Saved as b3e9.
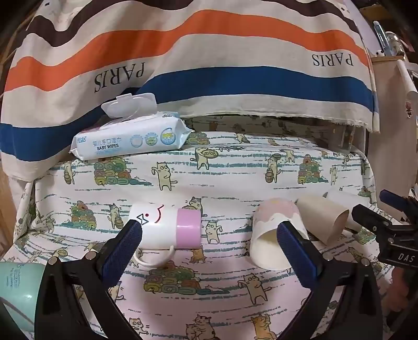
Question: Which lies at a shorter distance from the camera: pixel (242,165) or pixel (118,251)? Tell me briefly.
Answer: That's pixel (118,251).

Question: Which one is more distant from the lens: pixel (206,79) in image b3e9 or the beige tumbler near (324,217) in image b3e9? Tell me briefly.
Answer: Pixel (206,79) in image b3e9 is further.

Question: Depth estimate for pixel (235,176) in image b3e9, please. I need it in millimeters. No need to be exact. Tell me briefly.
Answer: Roughly 278 mm.

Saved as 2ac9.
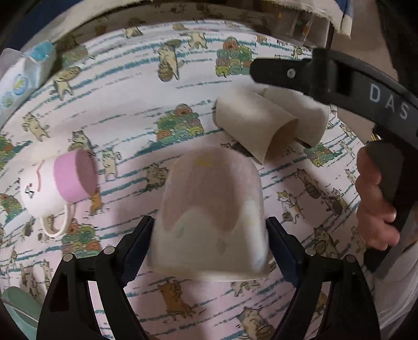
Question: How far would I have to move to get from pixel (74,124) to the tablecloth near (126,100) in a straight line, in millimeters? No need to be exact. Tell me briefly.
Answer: Estimated: 79 mm.

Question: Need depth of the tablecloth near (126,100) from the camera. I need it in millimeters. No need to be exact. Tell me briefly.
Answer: Somewhere near 165 mm.

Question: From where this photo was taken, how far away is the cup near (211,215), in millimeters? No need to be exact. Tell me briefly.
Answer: It's roughly 79 mm from the lens.

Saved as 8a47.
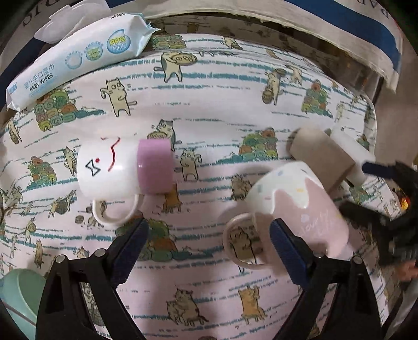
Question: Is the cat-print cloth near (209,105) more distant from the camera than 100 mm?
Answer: Yes.

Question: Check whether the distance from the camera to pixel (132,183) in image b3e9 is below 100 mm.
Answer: No.

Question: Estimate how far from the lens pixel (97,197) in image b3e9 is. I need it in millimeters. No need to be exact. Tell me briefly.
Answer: It's about 254 mm away.

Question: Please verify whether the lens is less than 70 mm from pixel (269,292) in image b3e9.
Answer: No.

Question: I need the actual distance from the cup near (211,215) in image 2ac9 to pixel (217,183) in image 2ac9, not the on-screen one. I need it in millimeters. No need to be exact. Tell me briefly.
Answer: Close to 18 mm.

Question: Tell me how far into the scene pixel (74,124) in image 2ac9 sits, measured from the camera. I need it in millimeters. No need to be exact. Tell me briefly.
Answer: The depth is 145 mm.

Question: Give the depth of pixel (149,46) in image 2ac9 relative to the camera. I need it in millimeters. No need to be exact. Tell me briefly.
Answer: Maybe 131 mm.

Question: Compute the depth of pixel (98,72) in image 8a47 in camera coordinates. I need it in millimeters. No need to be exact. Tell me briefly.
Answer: Pixel (98,72) in image 8a47 sits about 114 mm away.

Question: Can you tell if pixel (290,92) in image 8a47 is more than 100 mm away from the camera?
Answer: Yes.

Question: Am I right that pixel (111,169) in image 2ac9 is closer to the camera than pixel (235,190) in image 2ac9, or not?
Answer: No.

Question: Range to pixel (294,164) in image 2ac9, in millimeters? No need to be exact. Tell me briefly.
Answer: Pixel (294,164) in image 2ac9 sits about 216 mm away.

